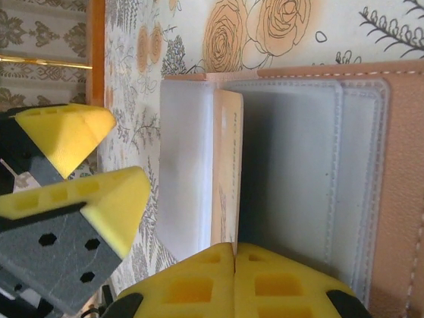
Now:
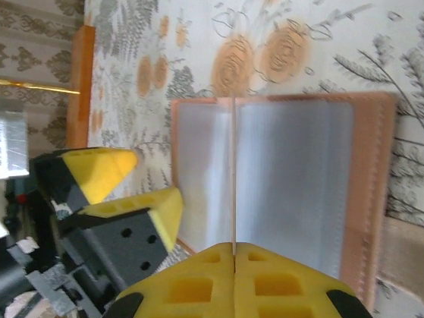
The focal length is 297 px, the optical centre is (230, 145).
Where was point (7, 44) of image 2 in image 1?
[24, 19]
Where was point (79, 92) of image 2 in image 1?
[92, 67]
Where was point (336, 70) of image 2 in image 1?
[363, 34]
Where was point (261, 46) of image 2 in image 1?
[257, 3]
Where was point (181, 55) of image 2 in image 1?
[174, 21]
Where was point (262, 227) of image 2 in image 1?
hidden
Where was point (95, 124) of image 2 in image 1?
[108, 102]
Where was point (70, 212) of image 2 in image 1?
hidden
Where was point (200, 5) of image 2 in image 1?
out of view
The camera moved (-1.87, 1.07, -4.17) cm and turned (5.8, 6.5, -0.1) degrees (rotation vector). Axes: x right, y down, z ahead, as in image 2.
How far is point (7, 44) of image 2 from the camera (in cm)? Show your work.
Match in image 1: (24, 19)
Lens distortion: small
Without the rotation = (24, 19) rotated by (-5.8, -6.5, 0.1) degrees = (-21, 43)
Disparity in x = -21 - 7 = -28 px
Pixels from centre = -21 - 230 = -251 px
Depth = (focal length · move right - pixels from centre · move ahead) / disparity = (297 · (-1.87) - (-251) · (-4.17)) / (-28) = (-555.39 - 1046.67) / (-28) = -1602.06 / (-28) = 57.2 cm
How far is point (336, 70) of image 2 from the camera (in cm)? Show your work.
Match in image 1: (363, 34)
Lens distortion: small
Without the rotation = (363, 34) rotated by (-5.8, -6.5, 0.1) degrees = (321, 71)
Disparity in x = 321 - 336 = -15 px
Pixels from centre = 321 - 230 = 91 px
Depth = (focal length · move right - pixels from centre · move ahead) / disparity = (297 · (-1.87) - 91 · (-4.17)) / (-15) = (-555.39 - (-379.47)) / (-15) = -175.92 / (-15) = 11.7 cm
